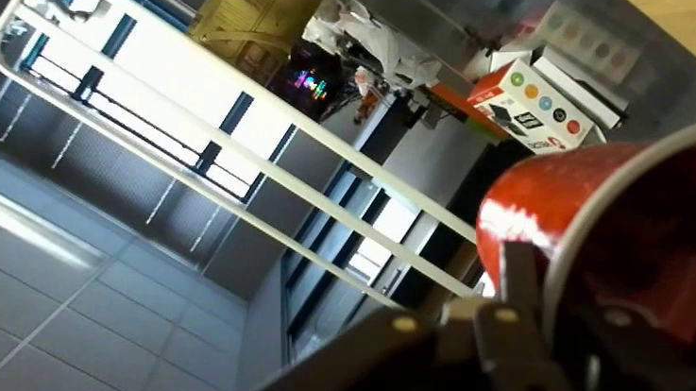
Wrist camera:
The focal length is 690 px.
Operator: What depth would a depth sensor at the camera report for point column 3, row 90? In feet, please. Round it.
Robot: 18 feet.
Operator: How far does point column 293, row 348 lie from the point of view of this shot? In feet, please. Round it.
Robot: 15 feet.
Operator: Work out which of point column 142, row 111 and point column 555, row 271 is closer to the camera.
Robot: Point column 555, row 271.
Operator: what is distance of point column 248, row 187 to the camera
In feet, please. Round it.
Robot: 17 feet.
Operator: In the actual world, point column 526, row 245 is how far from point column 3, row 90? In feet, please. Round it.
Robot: 19 feet.
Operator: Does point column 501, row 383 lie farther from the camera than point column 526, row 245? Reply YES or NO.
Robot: NO.
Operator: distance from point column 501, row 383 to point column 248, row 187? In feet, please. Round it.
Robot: 17 feet.
